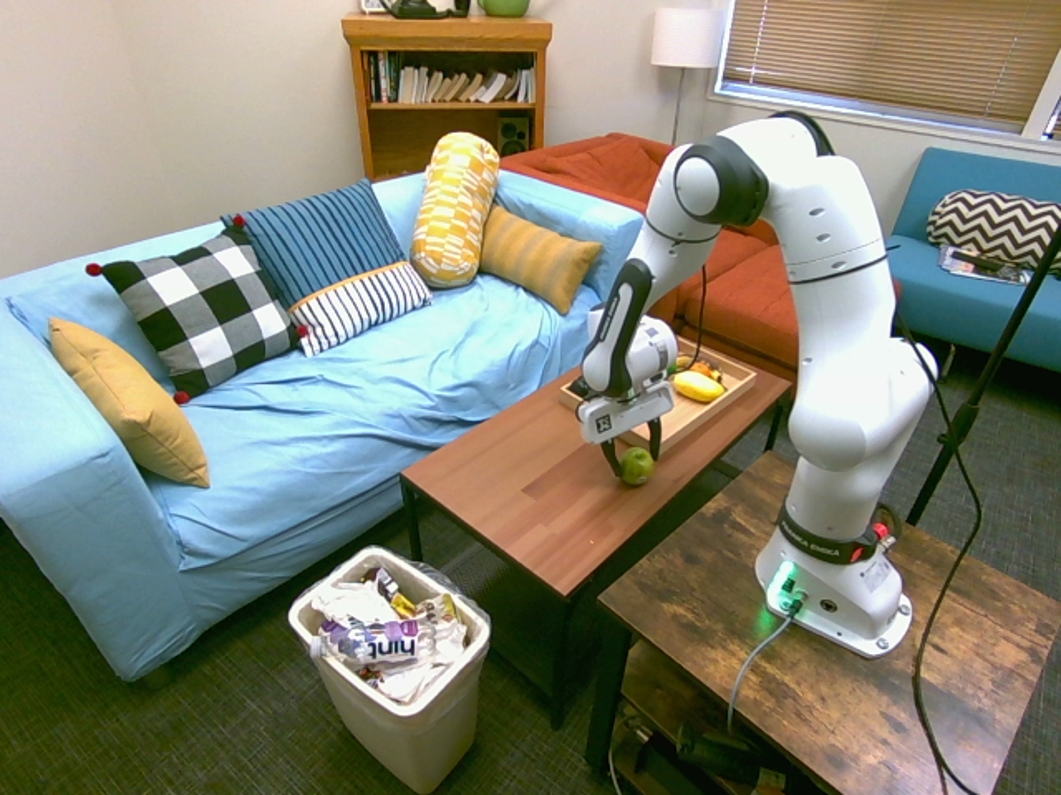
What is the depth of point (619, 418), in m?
1.260
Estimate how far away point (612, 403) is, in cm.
124.5
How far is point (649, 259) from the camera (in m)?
0.975
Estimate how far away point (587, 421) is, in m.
1.233
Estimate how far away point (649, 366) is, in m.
1.105
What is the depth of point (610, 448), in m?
1.278
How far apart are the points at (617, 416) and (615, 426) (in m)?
0.020
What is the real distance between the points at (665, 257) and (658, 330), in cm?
19.0
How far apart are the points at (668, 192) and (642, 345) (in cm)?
27.2
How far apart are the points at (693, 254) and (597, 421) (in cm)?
39.6
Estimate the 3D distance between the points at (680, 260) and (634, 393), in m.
0.329
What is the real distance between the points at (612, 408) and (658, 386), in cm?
10.2
